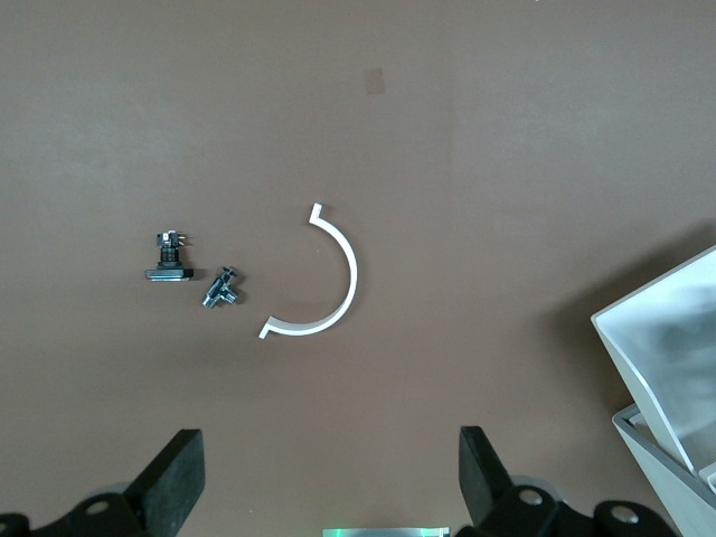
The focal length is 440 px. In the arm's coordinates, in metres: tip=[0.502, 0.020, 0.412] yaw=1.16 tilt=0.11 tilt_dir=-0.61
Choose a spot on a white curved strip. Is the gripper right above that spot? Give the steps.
White curved strip: pixel (274, 324)
Going straight down, the gripper lands at: (360, 257)
Offset right in the picture ≈ -0.118 m
Offset up in the picture ≈ -0.088 m
Picture right, in the arm's axes = (cos(yaw), sin(yaw)) = (cos(1.16), sin(1.16)) = (0.399, 0.917)
Picture up, in the arm's axes = (-sin(yaw), cos(yaw)) = (-0.917, 0.399)
Move = offset right × picture right + offset up × picture up = -0.118 × (0.399, 0.917) + (-0.088) × (-0.917, 0.399) = (0.034, -0.143) m
New position = tip + move = (0.502, 0.020) + (0.034, -0.143) = (0.536, -0.123) m
Distance to move = √(0.034² + (-0.143)²) = 0.147 m
Lined up (within 0.02 m)? 0.147 ≥ 0.02, so no
